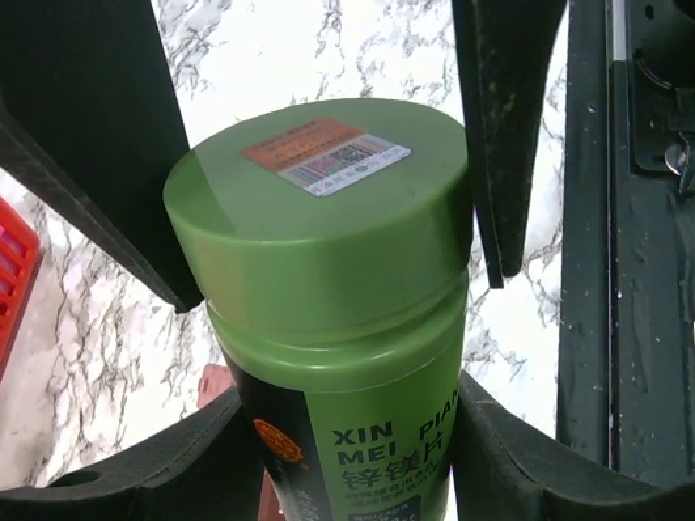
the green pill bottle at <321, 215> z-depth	7.0 cm
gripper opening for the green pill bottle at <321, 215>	4.5 cm
